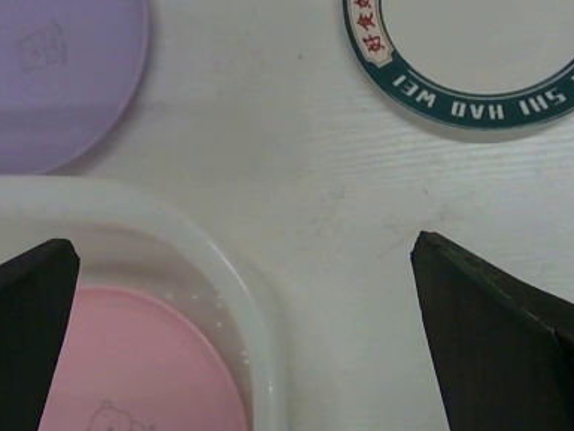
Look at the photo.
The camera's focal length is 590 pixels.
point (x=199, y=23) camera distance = 40.7 cm
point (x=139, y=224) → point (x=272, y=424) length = 9.8 cm
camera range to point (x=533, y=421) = 8.8 cm
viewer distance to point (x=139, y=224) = 25.1 cm
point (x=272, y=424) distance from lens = 23.8 cm
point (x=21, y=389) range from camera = 11.6 cm
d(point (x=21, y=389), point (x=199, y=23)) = 33.7 cm
